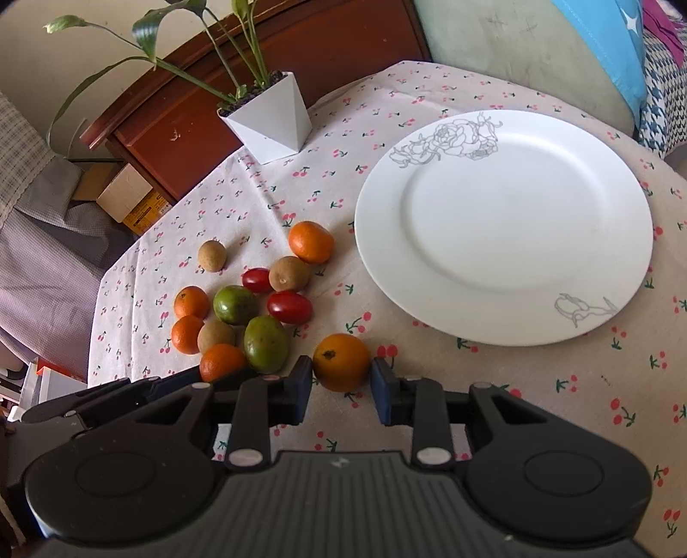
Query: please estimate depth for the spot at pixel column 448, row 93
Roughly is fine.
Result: 29 centimetres
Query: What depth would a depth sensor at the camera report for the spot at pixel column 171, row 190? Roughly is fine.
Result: 40 centimetres
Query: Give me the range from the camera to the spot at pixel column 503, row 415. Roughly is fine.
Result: 7 centimetres
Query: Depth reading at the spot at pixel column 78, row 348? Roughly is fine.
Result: 48 centimetres
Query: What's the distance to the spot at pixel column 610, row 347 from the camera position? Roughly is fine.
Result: 12 centimetres
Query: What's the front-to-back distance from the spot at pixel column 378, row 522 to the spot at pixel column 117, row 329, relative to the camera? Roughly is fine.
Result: 26 centimetres
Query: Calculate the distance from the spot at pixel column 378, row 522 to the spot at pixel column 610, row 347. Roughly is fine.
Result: 16 centimetres
